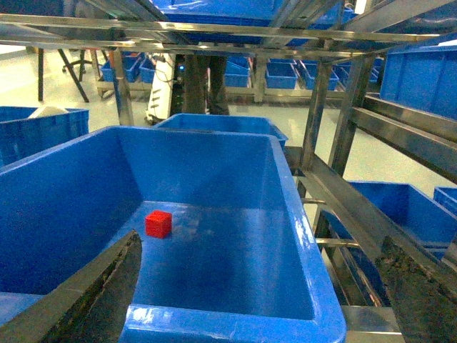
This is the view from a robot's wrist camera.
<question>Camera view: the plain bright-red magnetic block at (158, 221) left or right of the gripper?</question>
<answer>left</answer>
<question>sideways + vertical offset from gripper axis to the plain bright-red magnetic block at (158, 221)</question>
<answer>151 mm to the left, then 254 mm down</answer>
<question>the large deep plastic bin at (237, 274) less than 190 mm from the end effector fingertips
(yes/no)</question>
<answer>no</answer>
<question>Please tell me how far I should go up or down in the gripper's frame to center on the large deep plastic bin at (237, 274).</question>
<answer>286 mm down</answer>
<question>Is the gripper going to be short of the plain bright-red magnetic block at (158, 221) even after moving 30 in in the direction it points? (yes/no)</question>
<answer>no</answer>
